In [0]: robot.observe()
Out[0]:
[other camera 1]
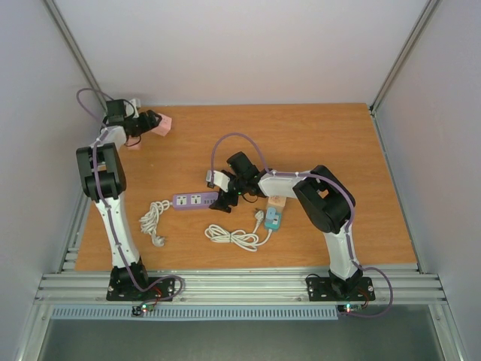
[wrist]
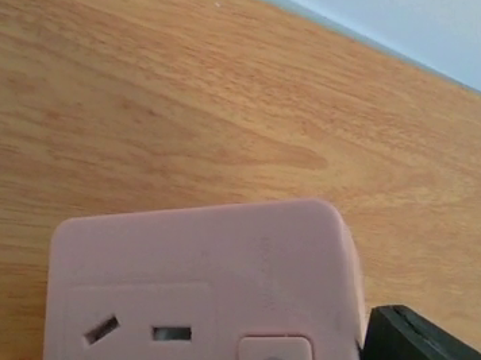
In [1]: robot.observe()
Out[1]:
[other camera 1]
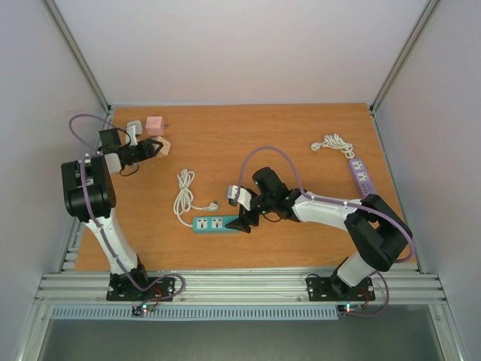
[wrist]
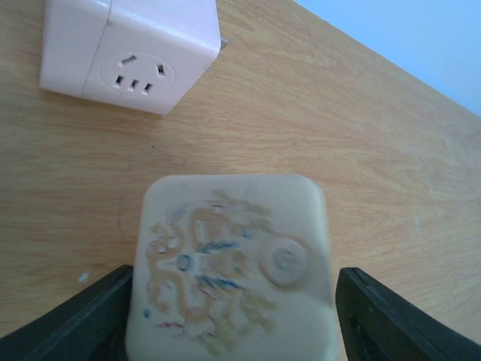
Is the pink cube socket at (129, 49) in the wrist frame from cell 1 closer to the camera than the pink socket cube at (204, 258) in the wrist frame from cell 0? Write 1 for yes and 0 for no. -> 0
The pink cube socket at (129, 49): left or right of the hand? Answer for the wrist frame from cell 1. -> left
